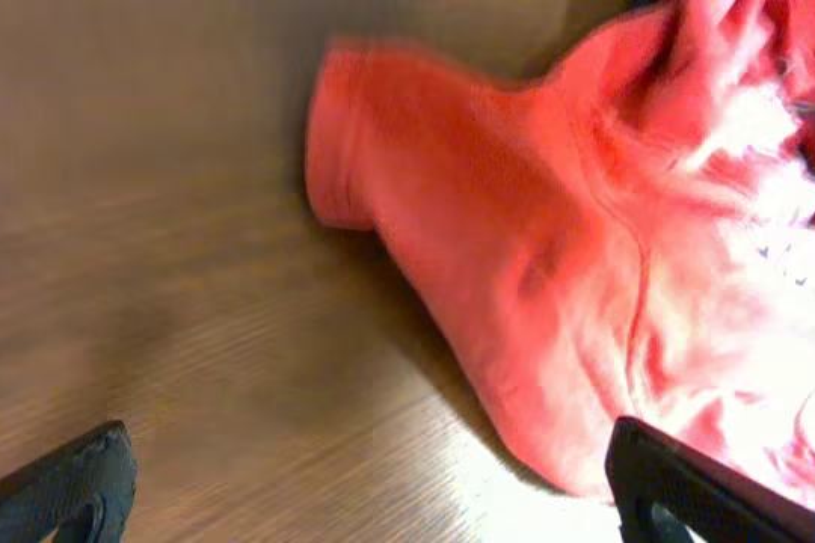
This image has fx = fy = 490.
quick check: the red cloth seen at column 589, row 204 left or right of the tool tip right
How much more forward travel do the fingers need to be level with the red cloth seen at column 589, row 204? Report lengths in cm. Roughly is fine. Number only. 13
